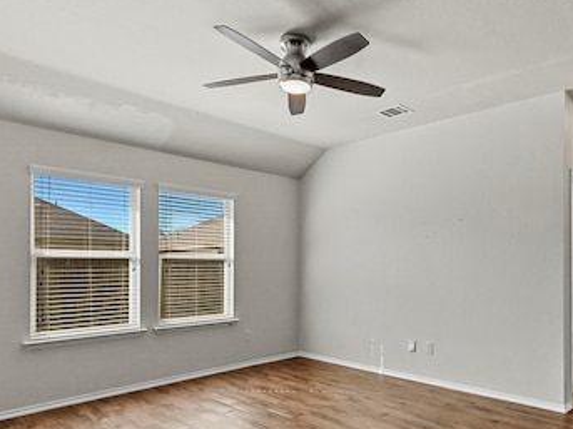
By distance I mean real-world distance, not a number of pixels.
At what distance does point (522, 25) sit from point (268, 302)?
4351 mm

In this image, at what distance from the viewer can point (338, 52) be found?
2684 mm

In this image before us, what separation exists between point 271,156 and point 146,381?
3.02 m

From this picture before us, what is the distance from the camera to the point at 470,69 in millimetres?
3405

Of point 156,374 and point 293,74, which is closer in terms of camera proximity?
point 293,74

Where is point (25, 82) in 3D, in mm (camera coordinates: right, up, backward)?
(-1969, 987, -3947)

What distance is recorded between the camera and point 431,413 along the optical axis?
11.4 feet

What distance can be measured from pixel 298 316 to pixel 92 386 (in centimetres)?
269

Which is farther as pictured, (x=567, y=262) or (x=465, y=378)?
(x=465, y=378)

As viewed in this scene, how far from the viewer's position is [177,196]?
212 inches

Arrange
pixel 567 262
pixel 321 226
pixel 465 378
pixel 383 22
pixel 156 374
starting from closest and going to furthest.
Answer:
pixel 383 22, pixel 567 262, pixel 465 378, pixel 156 374, pixel 321 226

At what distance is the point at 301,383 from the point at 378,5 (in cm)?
368

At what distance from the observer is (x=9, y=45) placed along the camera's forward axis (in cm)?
351

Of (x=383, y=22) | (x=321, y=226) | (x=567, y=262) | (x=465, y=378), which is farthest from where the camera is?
(x=321, y=226)

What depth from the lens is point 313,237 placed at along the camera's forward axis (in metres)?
6.12

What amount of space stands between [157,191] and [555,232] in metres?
4.11

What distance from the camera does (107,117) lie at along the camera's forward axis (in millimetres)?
4550

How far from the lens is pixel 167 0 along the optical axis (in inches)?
111

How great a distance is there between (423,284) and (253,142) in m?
2.61

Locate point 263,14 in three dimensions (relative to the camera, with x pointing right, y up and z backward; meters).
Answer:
(-0.10, 1.20, -2.88)

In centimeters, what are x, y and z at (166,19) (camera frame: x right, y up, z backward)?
(-70, 118, -303)

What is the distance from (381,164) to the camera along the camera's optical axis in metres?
5.26
